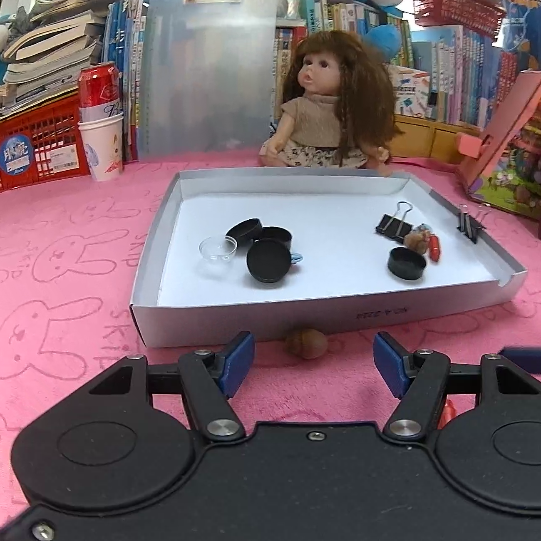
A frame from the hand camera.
Q: If a vertical line is drawn on the image halfway between the paper cup and the toy house, is the toy house to its right or left?
A: right
Q: Suppose a robot labels objects in order along a horizontal pass, and the paper cup gets a later label than the binder clip. Did it start at the right or left?
A: right
Q: Does moving the binder clip to the image centre require increasing its x-coordinate?
A: no
Q: If you faced the camera, which of your ears, right or left, would be farther from the toy house?
A: right
Q: To bring the camera into contact with one of the brown nut at (306, 343) or the paper cup, which needs more travel?
A: the paper cup
Q: Does reaching the brown nut at (306, 343) with the camera take a longer move than reaching the paper cup?
A: no
